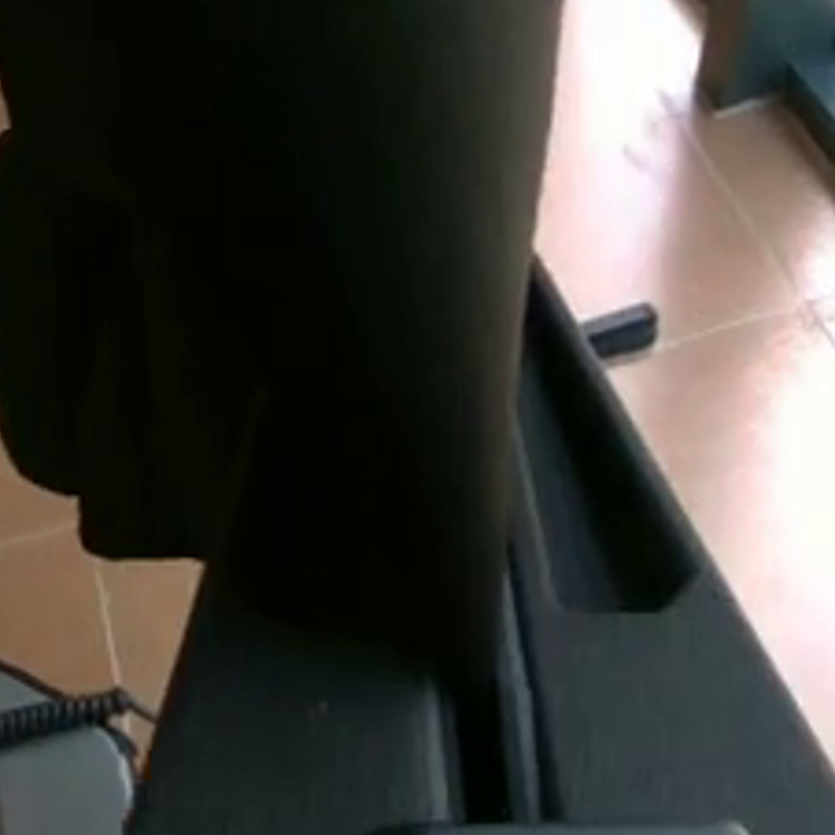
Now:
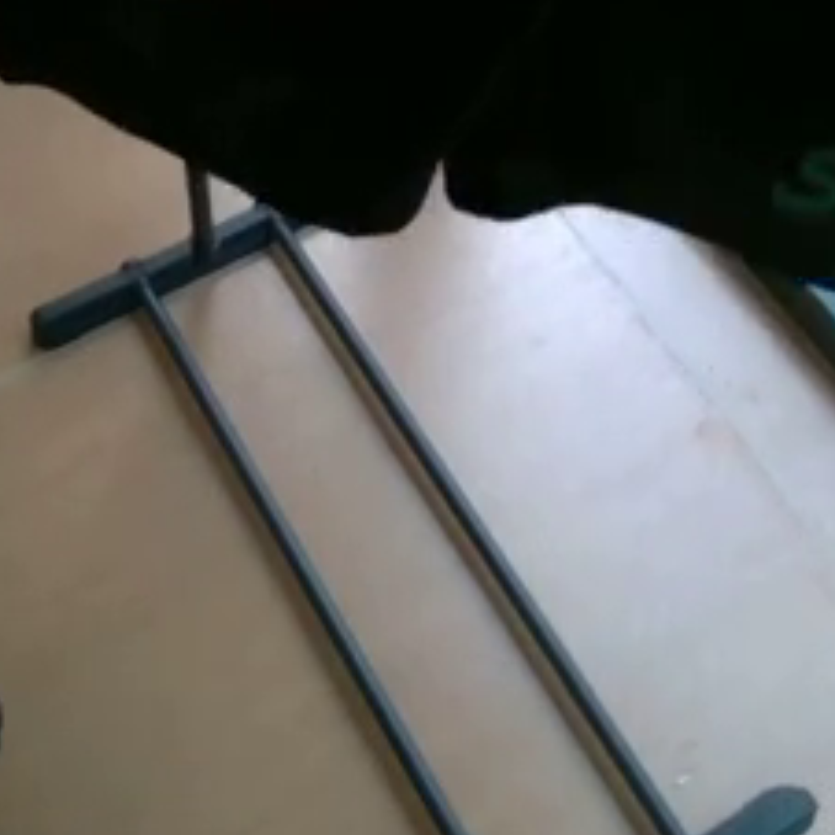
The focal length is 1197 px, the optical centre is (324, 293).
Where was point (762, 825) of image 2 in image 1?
out of view
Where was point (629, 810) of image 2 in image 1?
out of view
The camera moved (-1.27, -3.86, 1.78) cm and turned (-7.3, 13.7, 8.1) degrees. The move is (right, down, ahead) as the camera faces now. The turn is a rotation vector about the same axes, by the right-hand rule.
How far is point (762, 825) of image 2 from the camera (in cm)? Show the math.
In image 1: out of view, so can't triangulate
Depth by eye ≈ 101.0 cm
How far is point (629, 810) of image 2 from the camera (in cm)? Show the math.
In image 1: out of view, so can't triangulate
Depth by eye ≈ 102.1 cm
